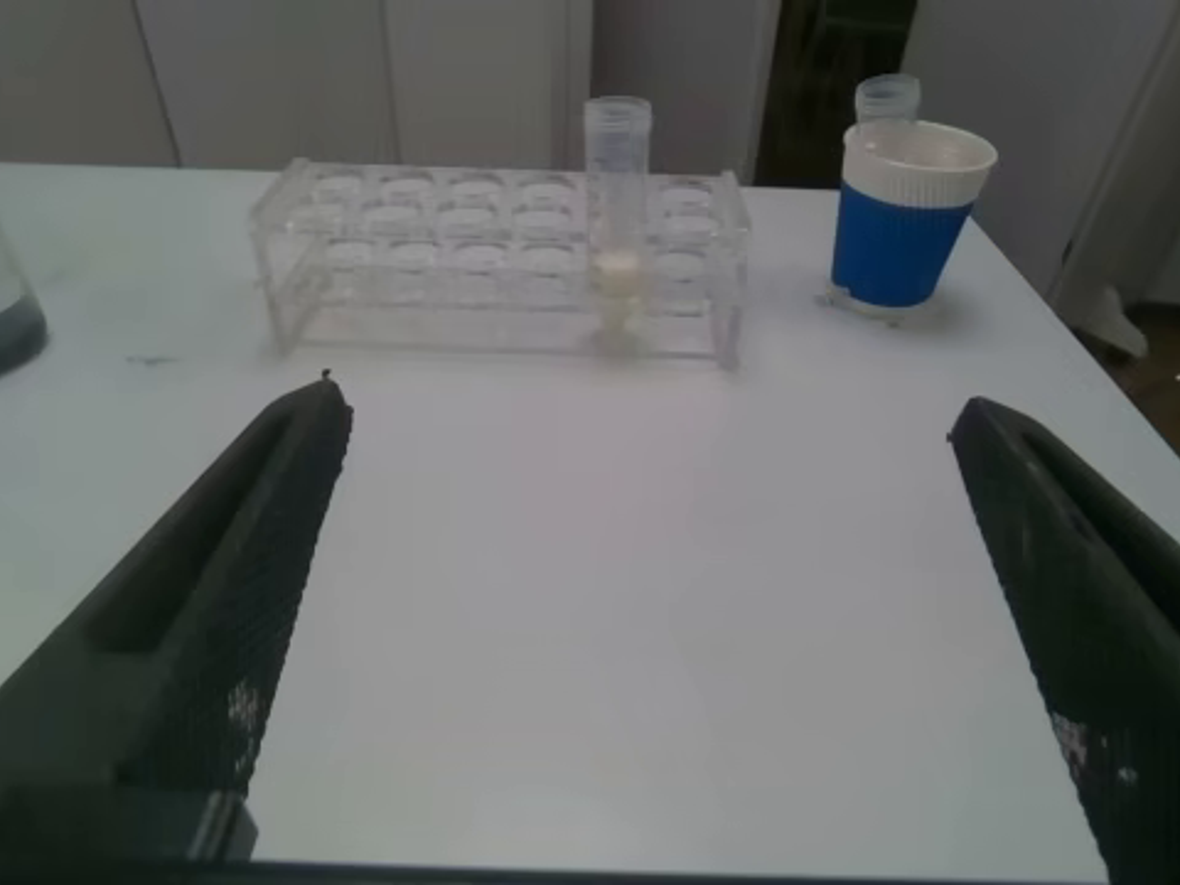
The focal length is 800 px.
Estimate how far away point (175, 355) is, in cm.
41.1
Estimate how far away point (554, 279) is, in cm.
38.7
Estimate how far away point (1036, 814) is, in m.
0.24
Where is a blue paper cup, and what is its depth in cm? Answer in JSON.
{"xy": [915, 163], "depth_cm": 43.0}
